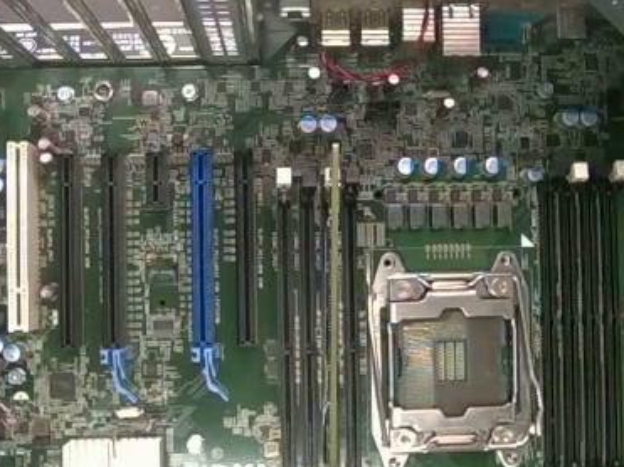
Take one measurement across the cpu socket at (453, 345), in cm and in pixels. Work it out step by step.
Physical span ≈ 8.3 cm
Edge pixels: (451, 272), (457, 450)
Span in pixels = √((457 - 451)² + (450 - 272)²) = 178 px
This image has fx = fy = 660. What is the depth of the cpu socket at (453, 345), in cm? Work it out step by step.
Depth = focal length × physical span / span in pixels = 660 × 8.3 / 178 = 30.8 cm
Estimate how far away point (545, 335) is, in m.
0.31
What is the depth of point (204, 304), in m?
0.31
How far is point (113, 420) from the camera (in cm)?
30.7
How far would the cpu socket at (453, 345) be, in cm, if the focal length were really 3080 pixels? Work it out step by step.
Depth = focal length × physical span / span in pixels = 3080 × 8.3 / 178 = 143.6 cm
